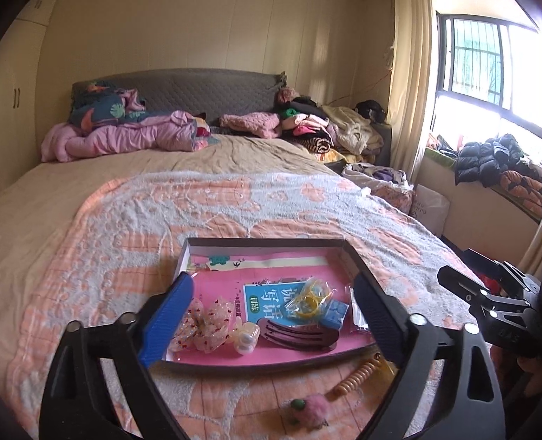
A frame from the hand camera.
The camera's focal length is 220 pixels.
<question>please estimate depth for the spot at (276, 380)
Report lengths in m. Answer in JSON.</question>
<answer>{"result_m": 0.19}</answer>
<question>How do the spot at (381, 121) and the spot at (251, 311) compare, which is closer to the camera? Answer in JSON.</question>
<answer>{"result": "spot at (251, 311)"}</answer>
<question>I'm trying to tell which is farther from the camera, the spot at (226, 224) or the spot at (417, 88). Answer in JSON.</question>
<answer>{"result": "spot at (417, 88)"}</answer>
